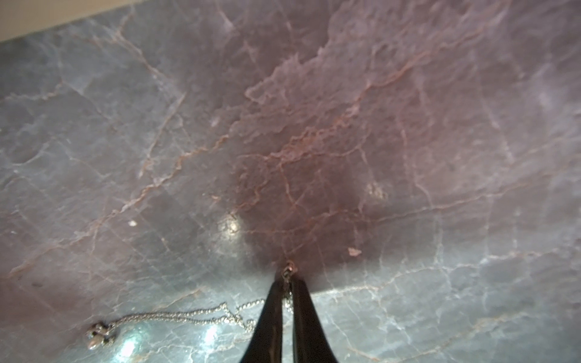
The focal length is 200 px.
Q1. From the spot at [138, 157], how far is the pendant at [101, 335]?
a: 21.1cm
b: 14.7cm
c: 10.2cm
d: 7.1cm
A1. c

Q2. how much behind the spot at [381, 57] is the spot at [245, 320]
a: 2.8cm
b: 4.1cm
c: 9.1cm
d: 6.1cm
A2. b

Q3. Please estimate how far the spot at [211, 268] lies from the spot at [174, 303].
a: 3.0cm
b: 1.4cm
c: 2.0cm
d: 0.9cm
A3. a

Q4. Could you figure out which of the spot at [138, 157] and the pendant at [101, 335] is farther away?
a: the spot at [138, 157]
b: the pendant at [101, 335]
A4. b

